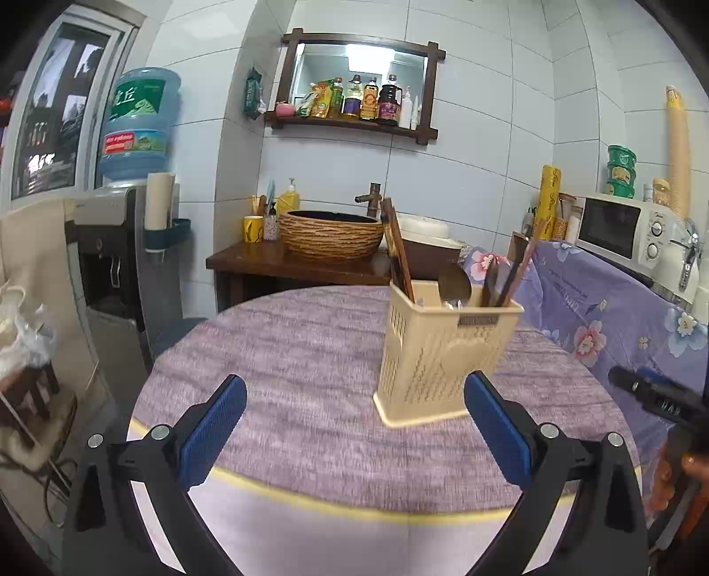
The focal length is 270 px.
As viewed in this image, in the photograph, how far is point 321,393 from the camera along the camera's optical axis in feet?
1.073

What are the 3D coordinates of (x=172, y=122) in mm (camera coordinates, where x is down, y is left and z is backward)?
(-615, 644, -642)

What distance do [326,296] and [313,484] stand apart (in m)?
0.446

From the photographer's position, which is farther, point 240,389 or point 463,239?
point 463,239

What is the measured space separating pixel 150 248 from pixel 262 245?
46.2 cm

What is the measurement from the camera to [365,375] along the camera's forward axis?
37.2cm

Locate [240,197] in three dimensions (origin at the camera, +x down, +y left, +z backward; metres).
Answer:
(-0.407, 0.468, -0.989)

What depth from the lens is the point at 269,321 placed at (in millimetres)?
476

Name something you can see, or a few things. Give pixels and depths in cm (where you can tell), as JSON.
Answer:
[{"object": "cream perforated utensil holder", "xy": [439, 355], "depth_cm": 25.2}, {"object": "spoon", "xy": [454, 279], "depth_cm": 28.1}, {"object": "microwave", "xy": [621, 231]}, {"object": "purple cloth", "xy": [288, 355], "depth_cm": 39.3}, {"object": "wall shelf", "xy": [347, 123], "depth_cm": 98.8}, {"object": "water dispenser", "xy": [115, 248]}]

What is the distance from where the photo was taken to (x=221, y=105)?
0.664 meters

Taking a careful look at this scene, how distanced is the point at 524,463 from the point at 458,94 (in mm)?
1437

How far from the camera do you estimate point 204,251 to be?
85.8 cm

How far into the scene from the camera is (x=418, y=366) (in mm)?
254

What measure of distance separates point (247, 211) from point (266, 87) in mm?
599

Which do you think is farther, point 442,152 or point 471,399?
point 442,152

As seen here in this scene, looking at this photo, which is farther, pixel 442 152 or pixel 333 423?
pixel 442 152

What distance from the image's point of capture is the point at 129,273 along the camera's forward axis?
0.602 meters

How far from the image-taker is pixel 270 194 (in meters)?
1.124
